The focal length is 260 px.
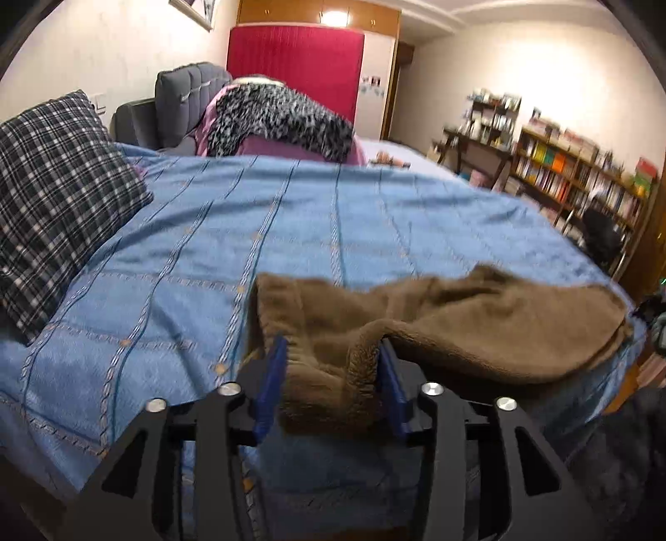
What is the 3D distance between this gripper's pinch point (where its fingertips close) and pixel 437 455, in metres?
0.088

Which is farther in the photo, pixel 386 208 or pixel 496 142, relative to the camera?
pixel 496 142

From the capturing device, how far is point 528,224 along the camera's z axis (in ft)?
2.422

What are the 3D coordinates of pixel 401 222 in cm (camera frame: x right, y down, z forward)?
(16.5, -12.1, 56.4)

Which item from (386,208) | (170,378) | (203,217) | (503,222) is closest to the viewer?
(170,378)

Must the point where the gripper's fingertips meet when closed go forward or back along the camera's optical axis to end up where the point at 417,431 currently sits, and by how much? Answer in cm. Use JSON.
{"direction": "back", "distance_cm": 7.0}

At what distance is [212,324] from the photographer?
264 millimetres

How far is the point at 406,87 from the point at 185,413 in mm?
6192

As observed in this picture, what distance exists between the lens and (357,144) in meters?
1.093

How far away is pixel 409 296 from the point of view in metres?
0.300

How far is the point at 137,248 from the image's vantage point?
0.334 meters

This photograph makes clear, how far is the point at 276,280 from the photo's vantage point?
24.1cm

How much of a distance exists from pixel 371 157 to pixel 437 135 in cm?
275.4

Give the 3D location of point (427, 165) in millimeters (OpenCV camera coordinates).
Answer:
(843, -938, 1934)

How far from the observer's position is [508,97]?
6.636 feet

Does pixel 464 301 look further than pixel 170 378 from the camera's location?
Yes

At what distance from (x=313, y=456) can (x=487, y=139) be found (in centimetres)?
359.7

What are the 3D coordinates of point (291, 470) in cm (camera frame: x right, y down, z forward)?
(-2.9, 15.3, 15.7)

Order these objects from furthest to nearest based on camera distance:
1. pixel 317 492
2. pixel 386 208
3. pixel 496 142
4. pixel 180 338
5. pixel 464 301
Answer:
pixel 496 142, pixel 386 208, pixel 464 301, pixel 180 338, pixel 317 492

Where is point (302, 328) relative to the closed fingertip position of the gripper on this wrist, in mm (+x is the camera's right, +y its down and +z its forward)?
(-22, 11, 83)

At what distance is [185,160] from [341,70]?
3161 mm

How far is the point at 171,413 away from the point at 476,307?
33.0cm

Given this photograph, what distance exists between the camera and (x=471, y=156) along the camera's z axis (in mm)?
2995

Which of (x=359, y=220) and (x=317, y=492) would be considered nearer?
(x=317, y=492)

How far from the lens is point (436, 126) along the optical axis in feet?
11.710

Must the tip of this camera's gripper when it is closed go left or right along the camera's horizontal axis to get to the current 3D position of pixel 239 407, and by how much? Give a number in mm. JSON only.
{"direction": "left", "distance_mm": 28}

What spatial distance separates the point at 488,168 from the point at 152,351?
3.678 meters
